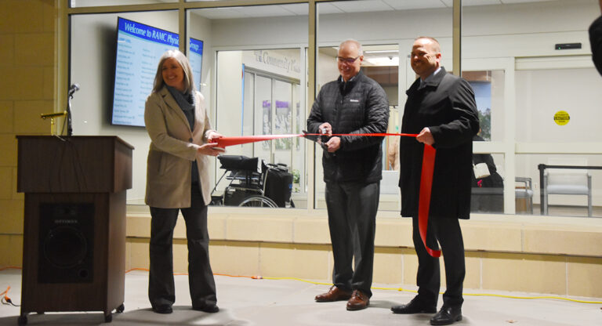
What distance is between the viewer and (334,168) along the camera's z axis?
366 cm

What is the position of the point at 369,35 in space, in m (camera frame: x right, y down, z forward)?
(0.62, -1.15, 5.32)

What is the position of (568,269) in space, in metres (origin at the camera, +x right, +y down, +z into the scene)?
(1.88, 0.75, 4.12)

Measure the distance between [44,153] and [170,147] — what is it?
66 cm

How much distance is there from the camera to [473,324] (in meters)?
3.23

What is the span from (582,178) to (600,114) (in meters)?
0.55

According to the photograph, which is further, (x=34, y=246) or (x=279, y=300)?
(x=279, y=300)

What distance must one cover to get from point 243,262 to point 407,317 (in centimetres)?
177

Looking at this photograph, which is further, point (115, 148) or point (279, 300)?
point (279, 300)

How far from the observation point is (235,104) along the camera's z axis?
5594 mm

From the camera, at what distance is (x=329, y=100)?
12.3 ft

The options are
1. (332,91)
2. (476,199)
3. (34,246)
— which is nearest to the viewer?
(34,246)

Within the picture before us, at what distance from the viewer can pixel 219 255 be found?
479 cm

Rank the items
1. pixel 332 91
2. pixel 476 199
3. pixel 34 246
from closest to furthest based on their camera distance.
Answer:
pixel 34 246
pixel 332 91
pixel 476 199

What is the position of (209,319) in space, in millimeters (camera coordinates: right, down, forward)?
(-511, 874, 3281)

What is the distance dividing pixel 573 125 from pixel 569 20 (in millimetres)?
864

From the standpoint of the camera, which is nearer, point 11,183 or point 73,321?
point 73,321

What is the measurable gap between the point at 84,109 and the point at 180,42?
1087 millimetres

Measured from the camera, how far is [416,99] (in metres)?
3.32

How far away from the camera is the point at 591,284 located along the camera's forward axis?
4070 millimetres

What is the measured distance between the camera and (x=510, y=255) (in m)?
4.24

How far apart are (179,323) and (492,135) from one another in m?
3.05

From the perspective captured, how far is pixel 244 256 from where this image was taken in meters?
4.73
